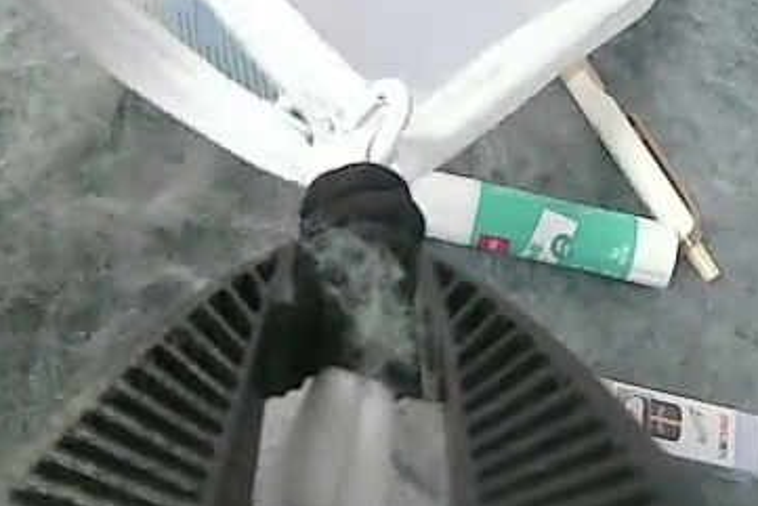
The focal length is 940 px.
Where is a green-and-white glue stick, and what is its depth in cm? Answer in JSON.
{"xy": [471, 213], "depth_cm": 27.6}
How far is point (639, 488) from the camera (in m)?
0.09
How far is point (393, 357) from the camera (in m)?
0.12
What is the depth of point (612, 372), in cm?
27.2
